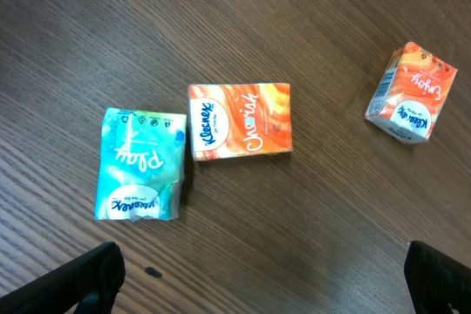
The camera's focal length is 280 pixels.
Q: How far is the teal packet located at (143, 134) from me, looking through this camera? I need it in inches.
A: Estimated at 6.8 in.
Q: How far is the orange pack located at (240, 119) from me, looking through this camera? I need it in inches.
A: Estimated at 7.7 in.
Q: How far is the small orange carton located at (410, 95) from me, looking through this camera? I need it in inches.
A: Estimated at 9.2 in.
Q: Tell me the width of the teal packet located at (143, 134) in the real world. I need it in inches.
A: Approximately 1.9 in.
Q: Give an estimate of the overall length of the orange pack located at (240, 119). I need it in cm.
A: About 7.0 cm, I think.
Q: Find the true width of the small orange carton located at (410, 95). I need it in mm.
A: Looks like 54 mm.
